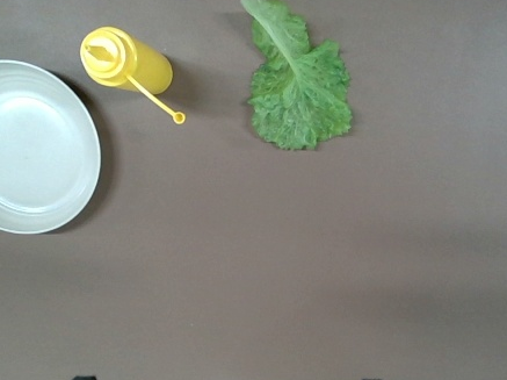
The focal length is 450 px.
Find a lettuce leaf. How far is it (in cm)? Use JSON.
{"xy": [299, 85], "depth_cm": 48.5}
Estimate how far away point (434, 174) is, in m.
0.519
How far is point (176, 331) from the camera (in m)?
0.586
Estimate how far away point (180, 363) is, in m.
0.597
